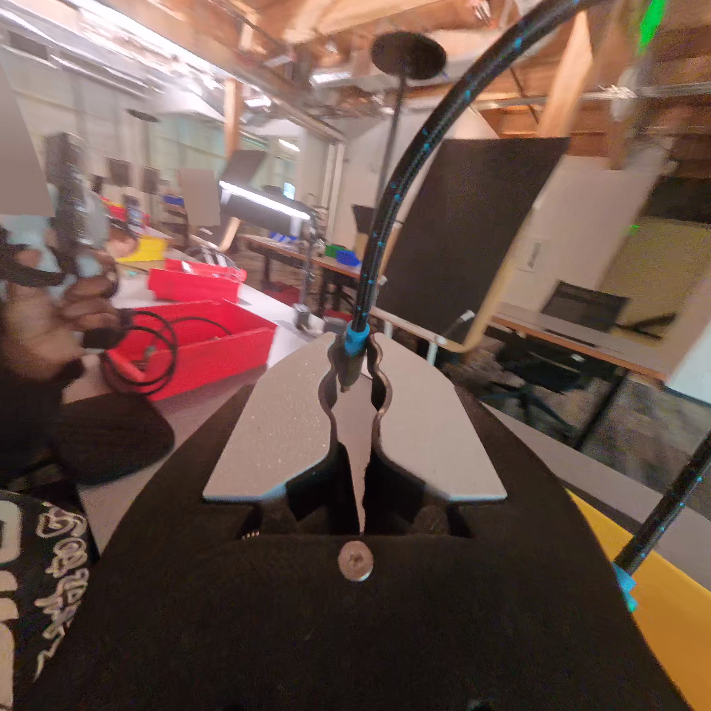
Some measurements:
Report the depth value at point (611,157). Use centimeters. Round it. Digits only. 480
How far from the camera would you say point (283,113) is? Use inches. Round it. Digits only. 186
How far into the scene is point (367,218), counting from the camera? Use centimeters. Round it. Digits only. 218
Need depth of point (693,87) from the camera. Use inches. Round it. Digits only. 110
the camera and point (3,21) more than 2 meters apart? Yes.
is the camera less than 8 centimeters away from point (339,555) Yes.
